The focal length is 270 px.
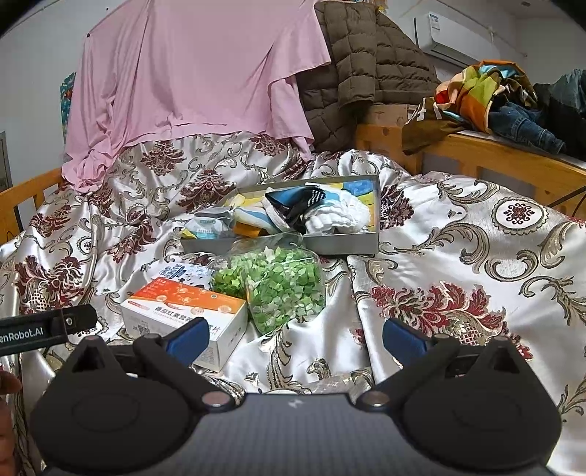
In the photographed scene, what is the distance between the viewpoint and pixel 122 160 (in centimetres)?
76.1

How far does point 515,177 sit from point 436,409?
19.49 inches

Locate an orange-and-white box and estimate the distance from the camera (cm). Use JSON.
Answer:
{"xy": [183, 311], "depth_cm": 25.6}

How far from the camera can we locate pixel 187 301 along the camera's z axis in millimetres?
274

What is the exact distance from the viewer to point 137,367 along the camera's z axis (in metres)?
0.074

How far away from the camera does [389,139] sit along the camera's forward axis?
0.681 meters

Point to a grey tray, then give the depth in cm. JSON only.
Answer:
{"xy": [341, 244], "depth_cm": 37.7}

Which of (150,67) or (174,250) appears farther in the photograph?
(150,67)

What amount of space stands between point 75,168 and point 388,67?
1.165 metres

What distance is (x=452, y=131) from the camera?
474 millimetres

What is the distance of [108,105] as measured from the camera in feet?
2.838

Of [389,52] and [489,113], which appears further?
[389,52]

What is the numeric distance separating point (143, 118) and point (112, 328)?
1061 mm

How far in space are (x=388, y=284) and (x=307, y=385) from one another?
17.0 centimetres

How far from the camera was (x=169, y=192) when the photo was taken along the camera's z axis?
669 millimetres

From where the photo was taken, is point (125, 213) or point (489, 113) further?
point (125, 213)

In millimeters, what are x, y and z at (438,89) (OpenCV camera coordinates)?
(337, -392, 494)

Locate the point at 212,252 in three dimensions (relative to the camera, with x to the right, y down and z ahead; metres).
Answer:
(-0.141, -0.004, 0.445)

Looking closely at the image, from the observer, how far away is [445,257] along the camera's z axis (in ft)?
1.129
